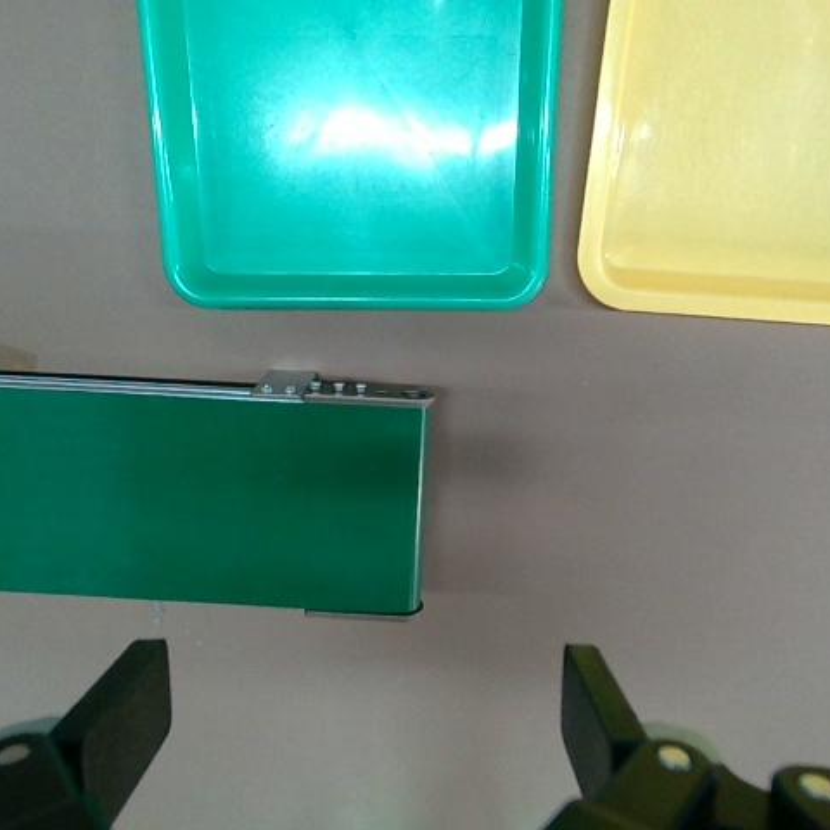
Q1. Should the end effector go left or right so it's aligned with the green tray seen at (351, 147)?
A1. left

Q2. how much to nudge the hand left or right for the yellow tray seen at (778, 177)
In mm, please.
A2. right 251 millimetres

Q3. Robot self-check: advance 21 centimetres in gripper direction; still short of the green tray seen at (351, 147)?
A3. yes

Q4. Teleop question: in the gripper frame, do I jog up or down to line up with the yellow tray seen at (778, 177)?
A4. up

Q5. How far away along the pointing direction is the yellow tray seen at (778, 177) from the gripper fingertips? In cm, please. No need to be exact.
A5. 29 centimetres

